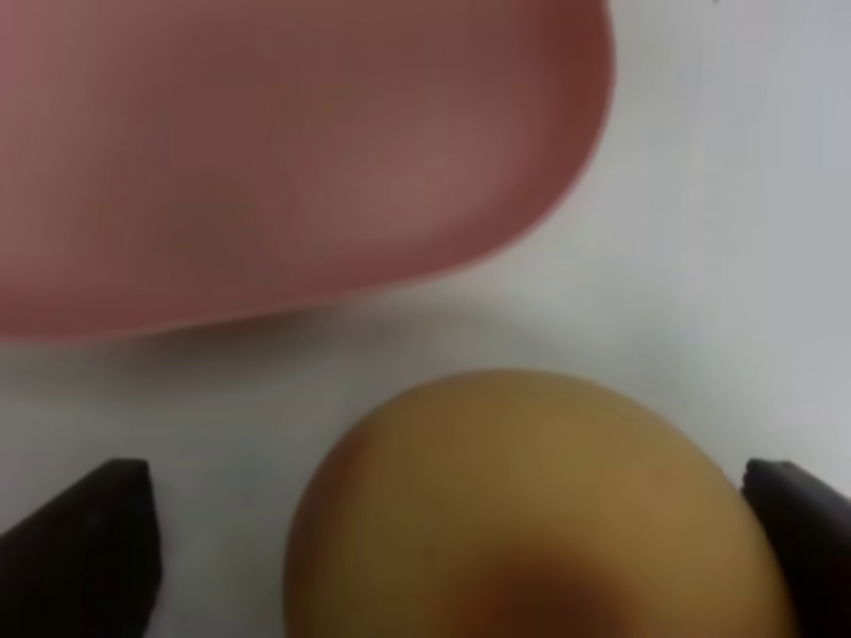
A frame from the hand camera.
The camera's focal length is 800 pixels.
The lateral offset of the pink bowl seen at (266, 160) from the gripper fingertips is three centimetres to the left.
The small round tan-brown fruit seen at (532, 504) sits four centimetres from the gripper's fingertips.
